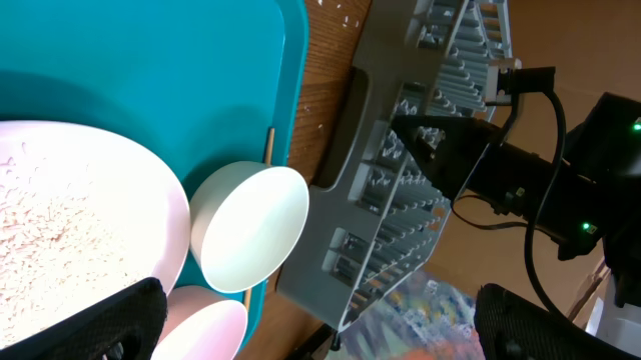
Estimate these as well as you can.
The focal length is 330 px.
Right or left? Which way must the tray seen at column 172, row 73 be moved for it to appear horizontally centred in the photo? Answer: Right
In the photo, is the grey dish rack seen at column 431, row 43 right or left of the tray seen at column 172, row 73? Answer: Right
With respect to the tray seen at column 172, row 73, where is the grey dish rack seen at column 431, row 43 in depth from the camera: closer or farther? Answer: Farther
